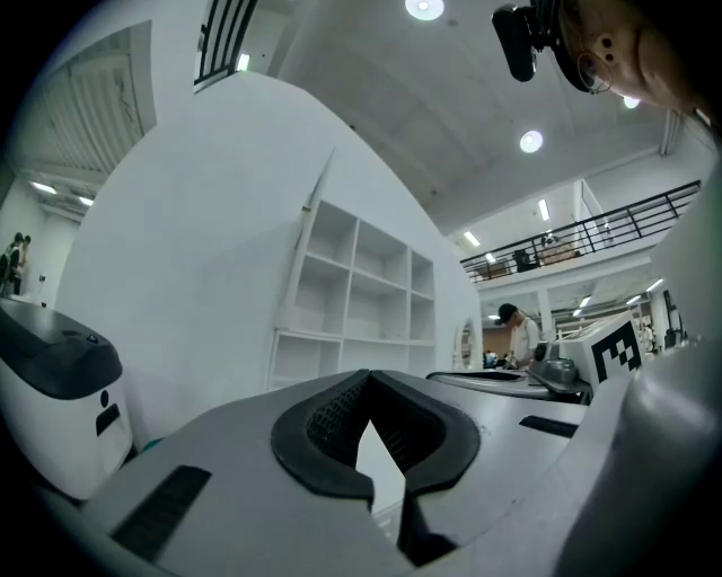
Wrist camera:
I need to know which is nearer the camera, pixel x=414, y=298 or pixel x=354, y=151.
pixel x=414, y=298
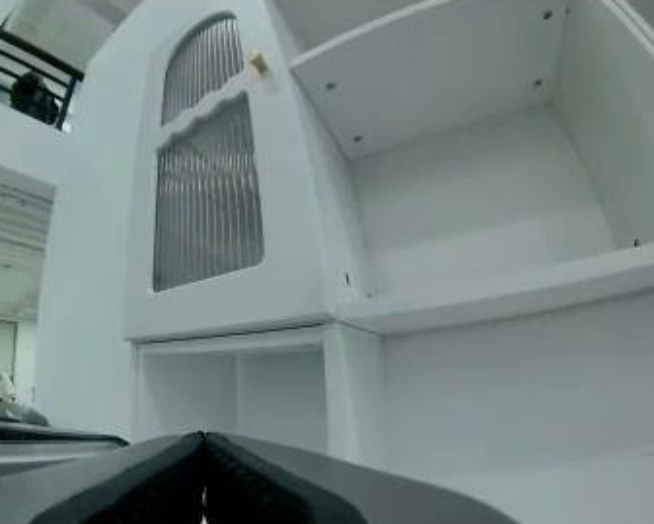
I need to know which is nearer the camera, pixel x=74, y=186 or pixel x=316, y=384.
pixel x=316, y=384
